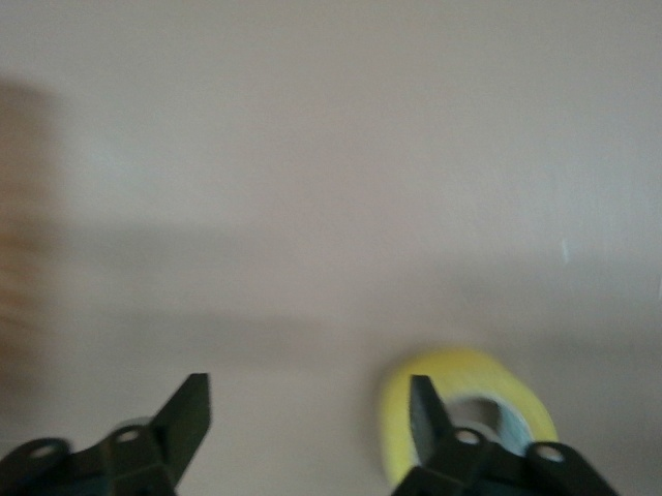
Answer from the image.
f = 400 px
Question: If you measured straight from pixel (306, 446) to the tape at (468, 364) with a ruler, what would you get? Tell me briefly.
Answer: 13.7 cm or so.

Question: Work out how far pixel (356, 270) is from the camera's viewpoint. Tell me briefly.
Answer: Roughly 29.3 cm.

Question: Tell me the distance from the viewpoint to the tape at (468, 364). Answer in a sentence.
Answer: It's roughly 27.9 cm from the lens.

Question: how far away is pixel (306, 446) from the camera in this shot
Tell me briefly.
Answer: Looks like 30.5 cm.

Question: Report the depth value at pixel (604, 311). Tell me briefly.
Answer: About 28.9 cm.

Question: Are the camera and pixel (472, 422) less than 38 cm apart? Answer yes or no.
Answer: yes

